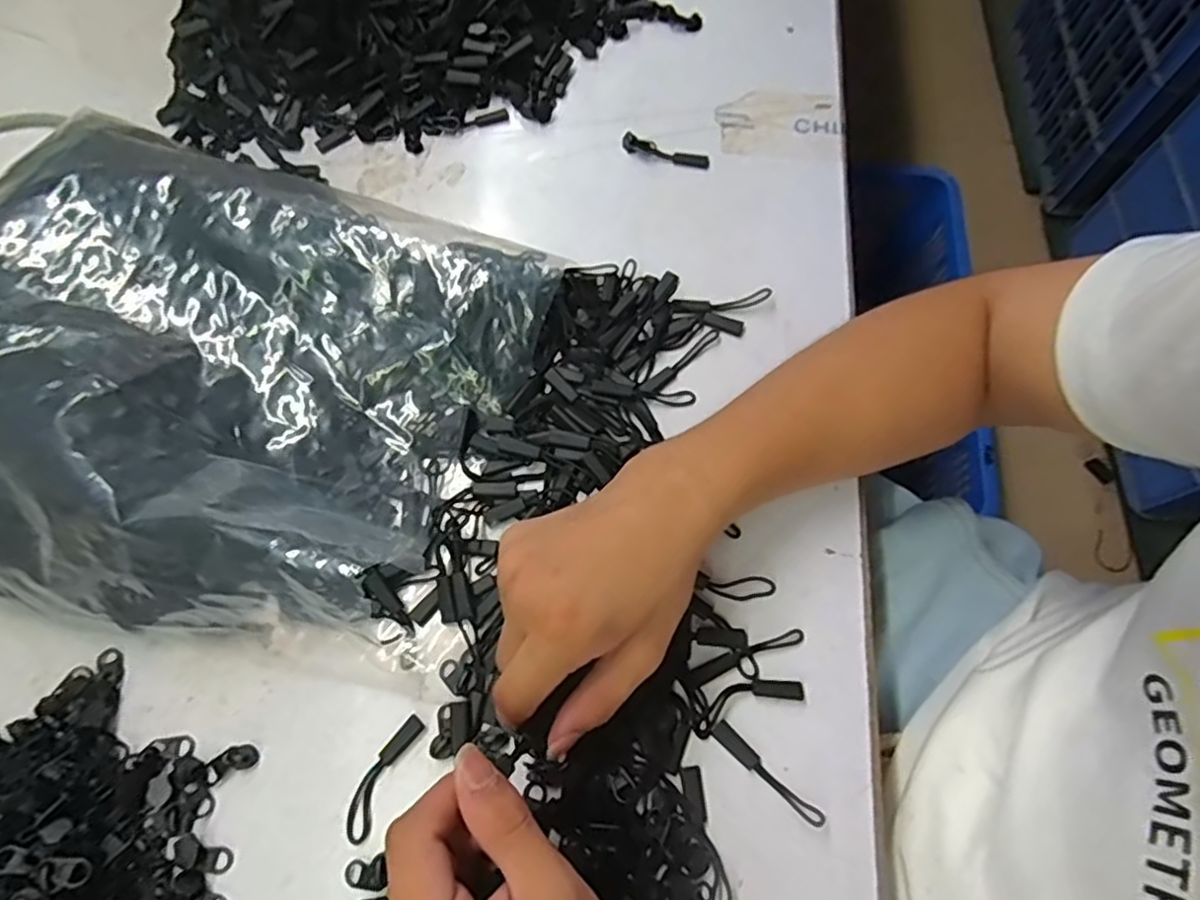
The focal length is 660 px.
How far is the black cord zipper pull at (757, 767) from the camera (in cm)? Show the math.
Opposite edges: (714, 724), (823, 826)
Physical span ≈ 6.9 cm
Span in pixels = √((823 − 714)² + (826 − 724)²) = 149 px
Distance from the camera = focal length × physical span / span in pixels = 660 × 6.9 / 149 = 30.6 cm
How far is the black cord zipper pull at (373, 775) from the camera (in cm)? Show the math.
Opposite edges: (415, 713), (348, 841)
Physical span ≈ 6.8 cm
Span in pixels = √((415 − 348)² + (841 − 713)²) = 144 px
Distance from the camera = focal length × physical span / span in pixels = 660 × 6.8 / 144 = 31.2 cm
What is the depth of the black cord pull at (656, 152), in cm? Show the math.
Opposite edges: (621, 139), (709, 167)
Physical span ≈ 6.3 cm
Span in pixels = √((709 − 621)² + (167 − 139)²) = 92 px
Distance from the camera = focal length × physical span / span in pixels = 660 × 6.3 / 92 = 45.2 cm
